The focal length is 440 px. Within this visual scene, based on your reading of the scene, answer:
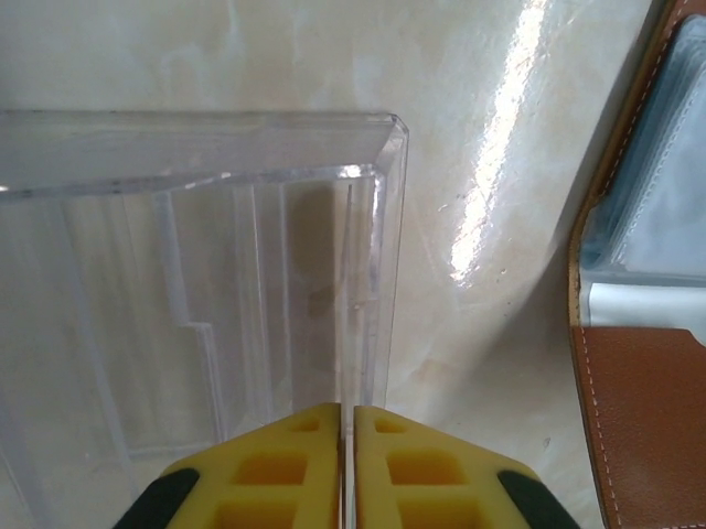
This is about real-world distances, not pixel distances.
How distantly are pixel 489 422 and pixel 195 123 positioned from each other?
147 millimetres

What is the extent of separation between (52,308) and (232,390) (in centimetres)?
5.6

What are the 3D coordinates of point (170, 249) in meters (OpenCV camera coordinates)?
(-0.046, -0.005, 0.114)

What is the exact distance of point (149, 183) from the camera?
0.106 m

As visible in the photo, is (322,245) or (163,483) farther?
(322,245)

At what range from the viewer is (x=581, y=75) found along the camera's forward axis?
4.49 inches

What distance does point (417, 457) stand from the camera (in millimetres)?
71

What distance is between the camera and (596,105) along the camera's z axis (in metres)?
0.119

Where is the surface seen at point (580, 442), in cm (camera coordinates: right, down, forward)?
(10.0, 7.5, 18.4)

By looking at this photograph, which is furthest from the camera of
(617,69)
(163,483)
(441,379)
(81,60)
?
(441,379)

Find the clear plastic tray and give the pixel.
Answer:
(221, 276)

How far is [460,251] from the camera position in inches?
5.18

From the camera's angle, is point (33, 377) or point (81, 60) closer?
point (81, 60)

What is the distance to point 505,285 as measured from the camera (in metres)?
0.140

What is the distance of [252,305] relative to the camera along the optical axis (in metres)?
0.126

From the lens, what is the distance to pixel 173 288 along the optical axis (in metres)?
0.119

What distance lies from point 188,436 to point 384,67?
0.421 feet

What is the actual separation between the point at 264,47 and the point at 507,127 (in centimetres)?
6.6
